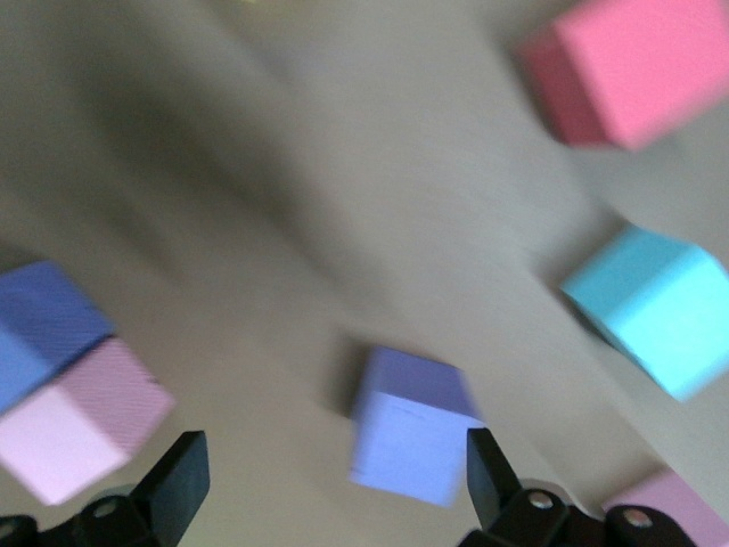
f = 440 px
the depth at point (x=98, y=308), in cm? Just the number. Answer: 28.6
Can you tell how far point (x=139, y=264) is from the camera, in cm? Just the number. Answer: 27.7
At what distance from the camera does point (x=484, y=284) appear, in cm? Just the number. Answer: 28.2
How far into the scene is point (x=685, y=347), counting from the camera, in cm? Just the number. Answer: 23.2
